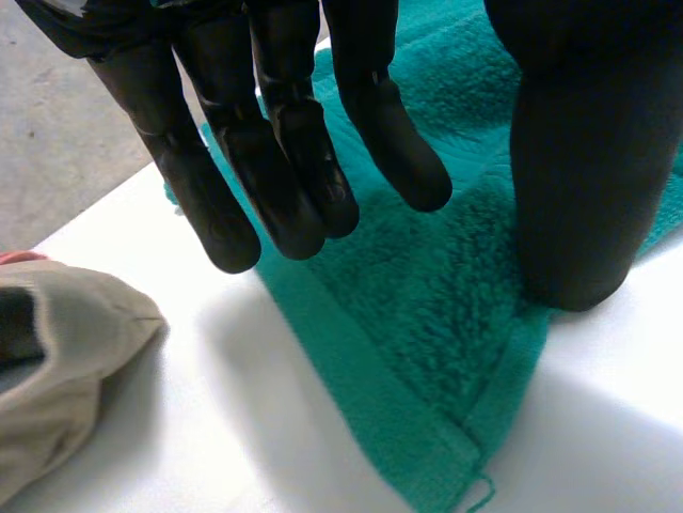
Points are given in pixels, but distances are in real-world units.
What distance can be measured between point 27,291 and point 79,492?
6.8 centimetres

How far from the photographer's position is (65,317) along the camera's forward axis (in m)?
0.098

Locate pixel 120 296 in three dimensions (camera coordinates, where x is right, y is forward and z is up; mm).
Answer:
(-76, 142, -12)

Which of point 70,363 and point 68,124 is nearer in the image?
point 70,363

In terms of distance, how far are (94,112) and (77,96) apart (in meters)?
0.024

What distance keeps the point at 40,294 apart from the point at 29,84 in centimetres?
52.5

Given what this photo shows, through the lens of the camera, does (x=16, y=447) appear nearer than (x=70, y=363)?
No

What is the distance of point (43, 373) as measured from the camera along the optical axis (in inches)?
3.54

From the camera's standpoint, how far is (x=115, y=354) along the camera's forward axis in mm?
130

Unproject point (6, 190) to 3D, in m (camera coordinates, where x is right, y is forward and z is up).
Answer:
(-0.393, 0.486, 0.081)

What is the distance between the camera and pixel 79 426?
0.443ft

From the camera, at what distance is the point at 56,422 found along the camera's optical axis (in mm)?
130

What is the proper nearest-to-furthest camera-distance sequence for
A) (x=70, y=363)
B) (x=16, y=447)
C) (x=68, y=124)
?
(x=70, y=363) < (x=16, y=447) < (x=68, y=124)

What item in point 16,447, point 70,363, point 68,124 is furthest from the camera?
point 68,124

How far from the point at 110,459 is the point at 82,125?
513mm

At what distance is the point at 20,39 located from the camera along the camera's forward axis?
18.26 inches

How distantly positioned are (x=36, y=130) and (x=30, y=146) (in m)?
0.020

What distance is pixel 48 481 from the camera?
131mm

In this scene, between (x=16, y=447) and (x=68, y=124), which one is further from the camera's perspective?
(x=68, y=124)

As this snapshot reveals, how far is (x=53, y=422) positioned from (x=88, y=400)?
0.011 meters

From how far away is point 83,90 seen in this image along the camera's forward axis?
50.7 cm

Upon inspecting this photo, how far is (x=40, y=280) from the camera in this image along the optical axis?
9.7cm

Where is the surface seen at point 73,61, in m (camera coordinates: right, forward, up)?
(-0.321, 0.494, 0.236)
